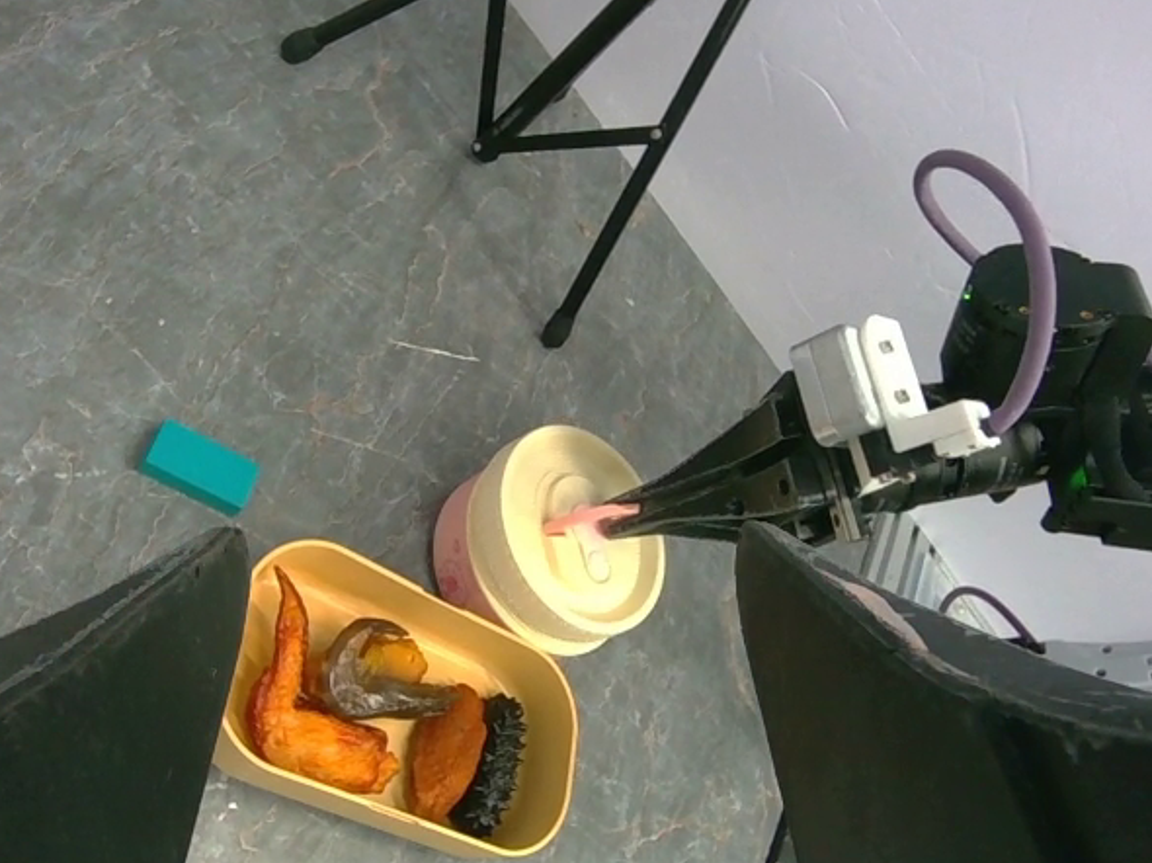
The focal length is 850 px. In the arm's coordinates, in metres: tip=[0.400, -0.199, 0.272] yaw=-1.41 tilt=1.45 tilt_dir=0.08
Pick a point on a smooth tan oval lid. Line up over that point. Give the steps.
Smooth tan oval lid: at (569, 473)
Going straight down, the gripper lands at: (113, 768)
Gap right in the image ≈ 0.186 m
Gap up in the image ≈ 0.161 m
Image right, in the arm's axes = (cos(yaw), sin(yaw)) = (cos(-1.41), sin(-1.41)) = (0.160, -0.987)
Image up, in the arm's axes = (-sin(yaw), cos(yaw)) = (0.987, 0.160)
Move = gap right × image right + gap up × image up = 0.186 × (0.160, -0.987) + 0.161 × (0.987, 0.160) = (0.189, -0.158) m
Target = tip + move = (0.400, -0.199) + (0.189, -0.158) = (0.589, -0.357) m
Distance to move = √(0.189² + (-0.158)²) = 0.246 m
Lined up before moving (within 0.02 m)? 0.246 ≥ 0.02, so no
